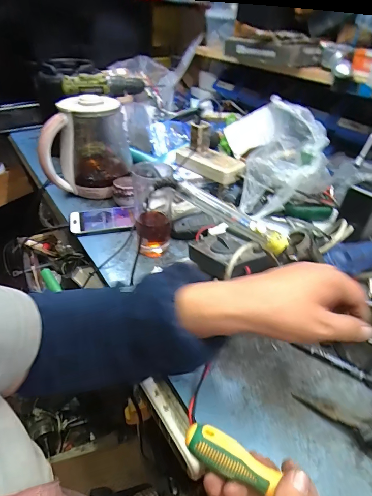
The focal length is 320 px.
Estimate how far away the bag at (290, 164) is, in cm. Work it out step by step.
Edges: (274, 95), (273, 212)
Physical size ~ 21.0 cm
Size in pixels = sqrt((274 - 273)**2 + (212 - 95)**2) = 117 px
Distance = focal length * physical size / size in pixels = 320 * 21.0 / 117 = 57.4 cm
